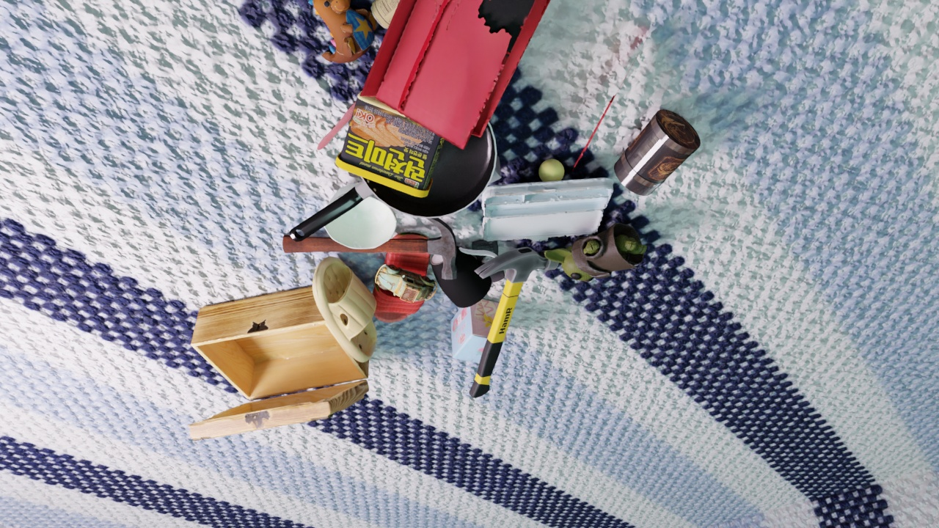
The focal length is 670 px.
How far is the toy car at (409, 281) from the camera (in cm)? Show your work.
Opposite edges: (375, 274), (433, 295)
Physical span: about 10.9 cm
Span in the image = sqrt((433 - 375)^2 + (295 - 274)^2) = 62 px
Distance = focal length * physical span / span in the image = 670 * 10.9 / 62 = 117.8 cm
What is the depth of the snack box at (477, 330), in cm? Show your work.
Opposite edges: (485, 298), (465, 361)
Physical span: about 13.2 cm
Span in the image = sqrt((485 - 465)^2 + (361 - 298)^2) = 66 px
Distance = focal length * physical span / span in the image = 670 * 13.2 / 66 = 134.0 cm
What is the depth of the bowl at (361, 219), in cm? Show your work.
Opposite edges: (323, 227), (396, 227)
Physical span: about 11.7 cm
Span in the image = 396 - 323 = 73 px
Distance = focal length * physical span / span in the image = 670 * 11.7 / 73 = 107.4 cm
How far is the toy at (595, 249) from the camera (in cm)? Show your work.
Opposite edges: (562, 269), (641, 238)
Physical span: about 14.7 cm
Span in the image = sqrt((641 - 562)^2 + (269 - 238)^2) = 85 px
Distance = focal length * physical span / span in the image = 670 * 14.7 / 85 = 115.9 cm
